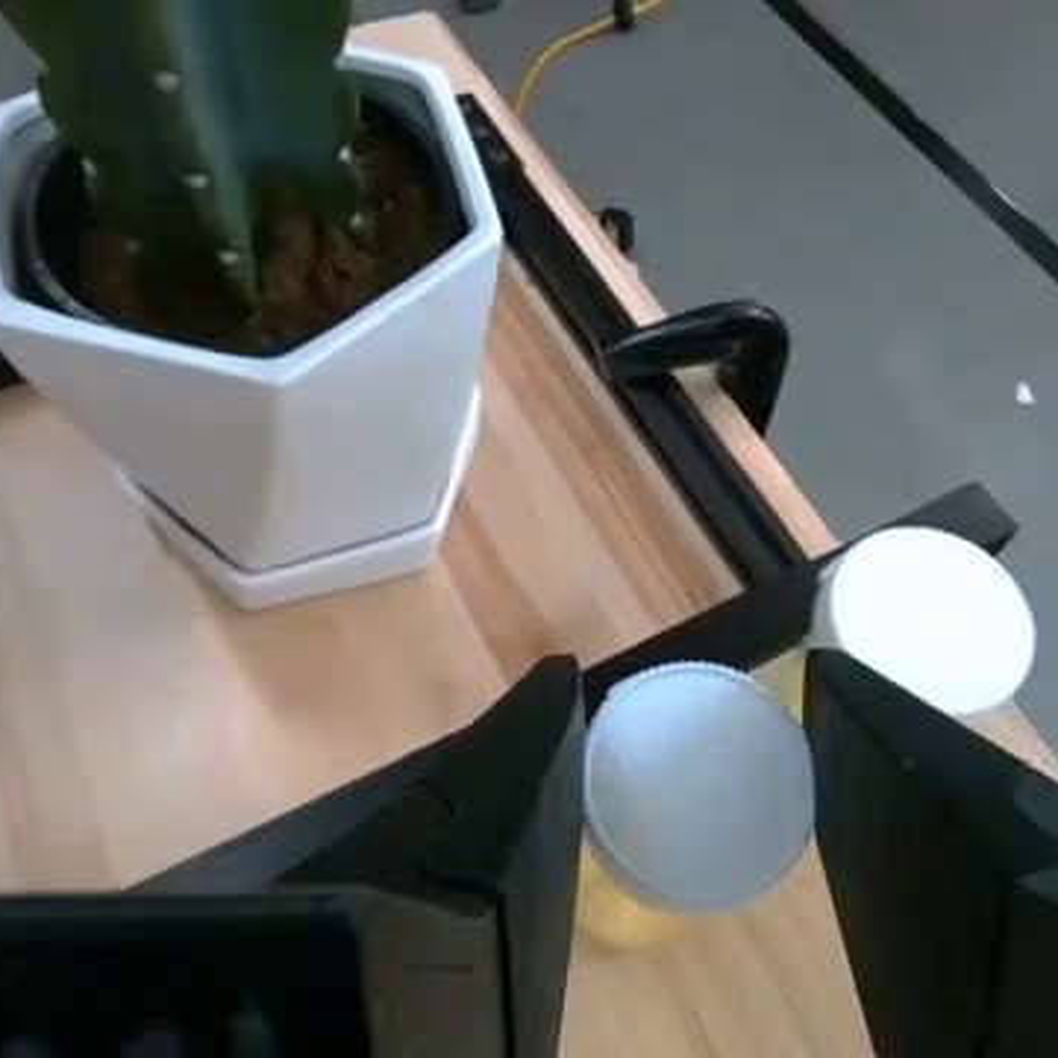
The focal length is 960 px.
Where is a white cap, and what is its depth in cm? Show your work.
Pixel: (697, 759)
Edge pixels: (699, 665), (699, 912)
Apparent size = 912 - 665 = 247 px
Physical size ≈ 2.5 cm
Distance = focal length * physical size / apparent size = 960 * 2.5 / 247 = 9.7 cm
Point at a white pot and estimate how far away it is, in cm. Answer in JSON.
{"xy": [292, 454], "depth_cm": 25.0}
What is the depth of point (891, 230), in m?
1.724
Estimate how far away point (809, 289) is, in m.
1.625
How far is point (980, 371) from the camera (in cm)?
155.9
